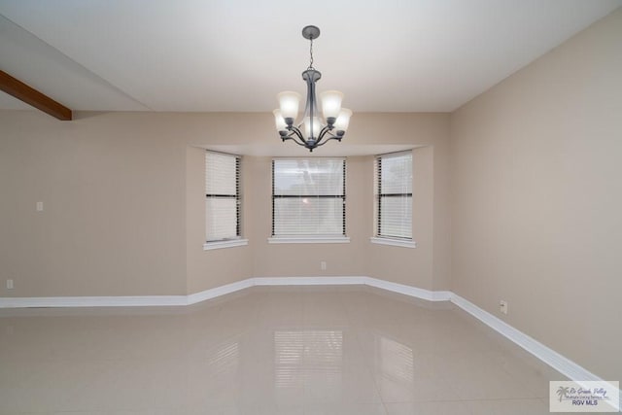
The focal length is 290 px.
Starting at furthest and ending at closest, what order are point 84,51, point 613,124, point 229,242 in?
point 229,242 > point 84,51 > point 613,124

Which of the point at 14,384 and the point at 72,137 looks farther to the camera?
the point at 72,137

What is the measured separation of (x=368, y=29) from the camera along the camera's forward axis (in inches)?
79.0

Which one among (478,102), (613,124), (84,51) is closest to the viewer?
(613,124)

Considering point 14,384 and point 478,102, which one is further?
point 478,102

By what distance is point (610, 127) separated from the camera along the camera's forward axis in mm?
1859

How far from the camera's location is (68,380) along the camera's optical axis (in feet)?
7.14

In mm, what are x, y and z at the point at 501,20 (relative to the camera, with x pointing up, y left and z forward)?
(1237, -1259, 1929)

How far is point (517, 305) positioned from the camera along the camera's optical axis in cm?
266

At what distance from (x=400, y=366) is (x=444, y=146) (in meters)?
2.71

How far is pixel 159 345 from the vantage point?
8.91 feet

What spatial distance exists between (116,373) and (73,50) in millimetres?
2548

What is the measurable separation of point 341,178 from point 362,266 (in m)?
1.40

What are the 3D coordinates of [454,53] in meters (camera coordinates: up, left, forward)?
(1.23, -1.15, 2.34)

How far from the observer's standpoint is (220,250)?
404 cm

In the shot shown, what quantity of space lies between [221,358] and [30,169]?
11.3 ft

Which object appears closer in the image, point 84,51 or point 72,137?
point 84,51

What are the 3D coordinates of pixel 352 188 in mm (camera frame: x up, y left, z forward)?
(298, -634, 4469)

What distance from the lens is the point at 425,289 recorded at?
12.6 feet

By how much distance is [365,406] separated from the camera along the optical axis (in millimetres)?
1899

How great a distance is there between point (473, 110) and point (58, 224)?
5.17 m

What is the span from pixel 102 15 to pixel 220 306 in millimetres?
3092

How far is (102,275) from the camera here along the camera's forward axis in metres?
3.67
